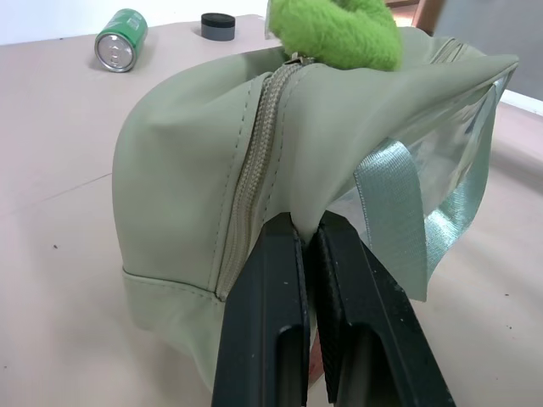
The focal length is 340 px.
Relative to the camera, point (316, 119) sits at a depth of 3.6in.
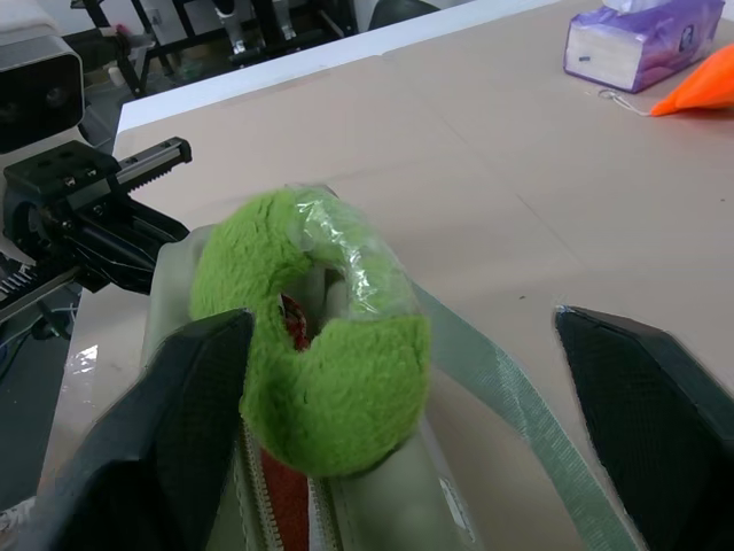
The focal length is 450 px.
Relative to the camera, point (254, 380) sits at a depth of 3.9in.
